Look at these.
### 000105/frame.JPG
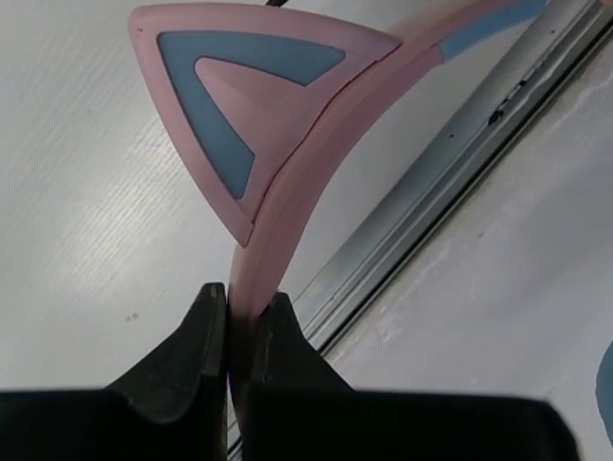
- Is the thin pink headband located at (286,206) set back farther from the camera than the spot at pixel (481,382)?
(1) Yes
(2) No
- 2
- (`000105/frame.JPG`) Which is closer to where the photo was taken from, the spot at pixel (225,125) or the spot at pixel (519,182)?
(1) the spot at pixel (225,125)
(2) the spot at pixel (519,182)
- 1
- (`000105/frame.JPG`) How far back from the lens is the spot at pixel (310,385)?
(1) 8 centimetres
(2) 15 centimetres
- 1
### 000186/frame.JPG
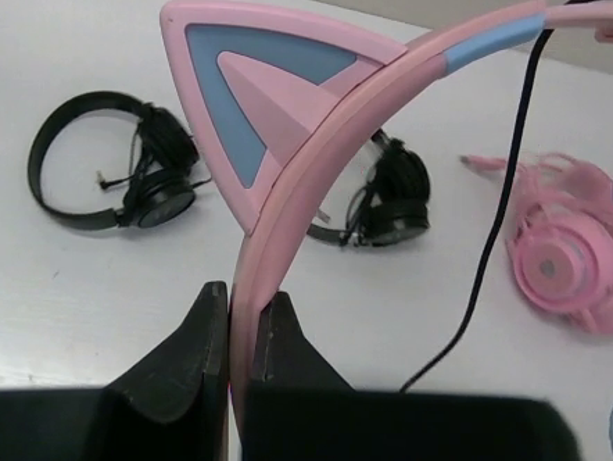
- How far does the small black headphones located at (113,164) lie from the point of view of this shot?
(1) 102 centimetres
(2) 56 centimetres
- 2
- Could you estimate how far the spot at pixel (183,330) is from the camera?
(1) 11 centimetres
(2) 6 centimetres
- 1
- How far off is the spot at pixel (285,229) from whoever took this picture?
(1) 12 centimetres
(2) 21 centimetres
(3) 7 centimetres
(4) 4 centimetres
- 1
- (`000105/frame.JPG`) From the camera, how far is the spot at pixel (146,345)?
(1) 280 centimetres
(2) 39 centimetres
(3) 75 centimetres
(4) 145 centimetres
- 2
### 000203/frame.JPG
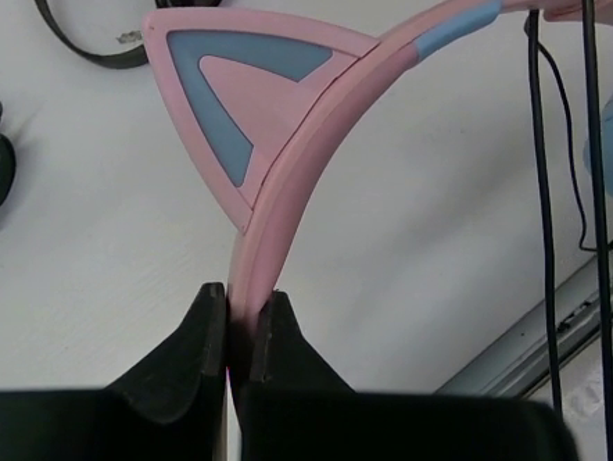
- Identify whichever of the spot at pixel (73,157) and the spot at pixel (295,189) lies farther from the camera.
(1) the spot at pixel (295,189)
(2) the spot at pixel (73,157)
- 2
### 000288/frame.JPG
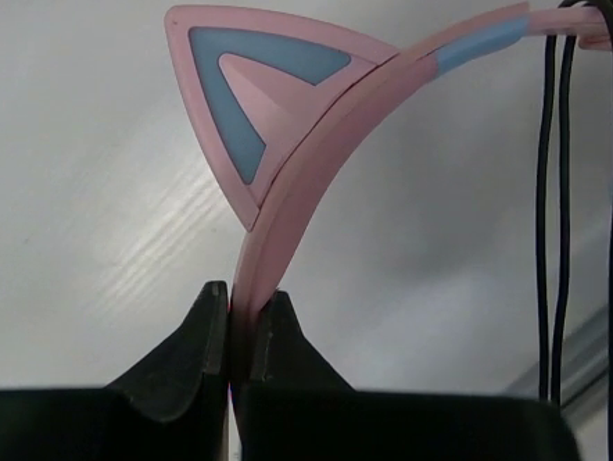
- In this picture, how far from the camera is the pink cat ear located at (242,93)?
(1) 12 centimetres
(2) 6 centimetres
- 1
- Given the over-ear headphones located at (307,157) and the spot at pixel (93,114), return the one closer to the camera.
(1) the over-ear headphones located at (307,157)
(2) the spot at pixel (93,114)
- 1
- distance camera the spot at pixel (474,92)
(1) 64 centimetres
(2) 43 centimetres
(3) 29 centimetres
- 3
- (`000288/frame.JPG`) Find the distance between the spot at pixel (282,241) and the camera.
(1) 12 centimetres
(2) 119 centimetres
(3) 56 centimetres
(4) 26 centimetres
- 1
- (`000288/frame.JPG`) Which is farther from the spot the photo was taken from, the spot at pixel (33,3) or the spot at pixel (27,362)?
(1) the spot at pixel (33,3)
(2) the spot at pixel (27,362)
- 2
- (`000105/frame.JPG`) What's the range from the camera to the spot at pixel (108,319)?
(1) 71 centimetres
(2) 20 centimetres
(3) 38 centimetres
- 3
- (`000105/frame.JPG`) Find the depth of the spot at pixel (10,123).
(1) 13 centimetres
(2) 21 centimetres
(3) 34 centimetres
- 3
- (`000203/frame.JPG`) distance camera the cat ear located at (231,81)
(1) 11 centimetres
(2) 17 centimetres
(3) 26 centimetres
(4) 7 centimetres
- 1
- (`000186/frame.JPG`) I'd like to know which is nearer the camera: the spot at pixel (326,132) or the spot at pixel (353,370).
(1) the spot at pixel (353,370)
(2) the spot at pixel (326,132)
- 2
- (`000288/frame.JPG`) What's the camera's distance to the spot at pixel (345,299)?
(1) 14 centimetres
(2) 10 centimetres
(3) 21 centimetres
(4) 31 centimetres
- 4
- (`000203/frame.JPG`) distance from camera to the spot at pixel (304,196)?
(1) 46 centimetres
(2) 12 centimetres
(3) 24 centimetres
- 2
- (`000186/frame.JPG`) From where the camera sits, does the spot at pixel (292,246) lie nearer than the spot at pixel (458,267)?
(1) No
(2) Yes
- 2
